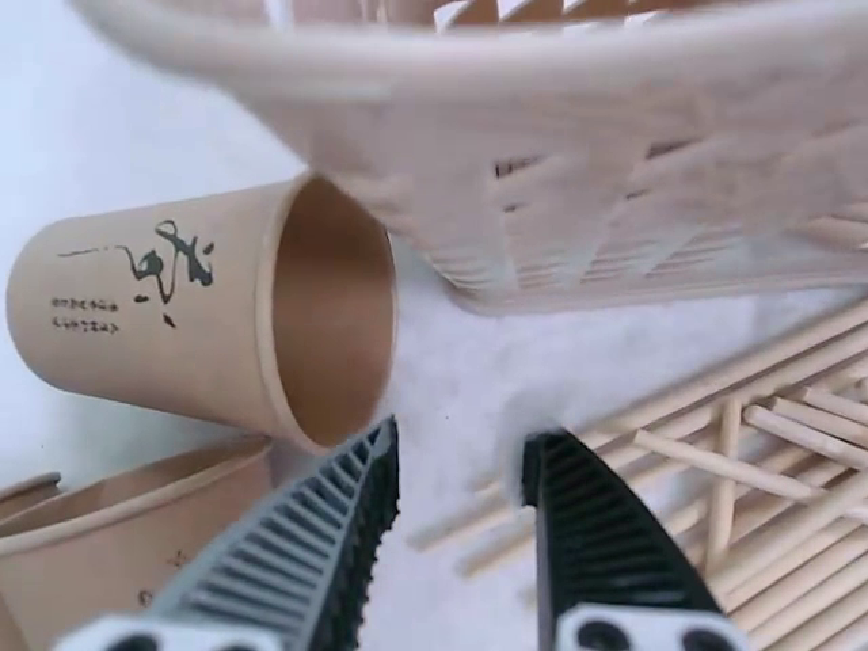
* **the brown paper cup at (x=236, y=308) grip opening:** 5.6 cm
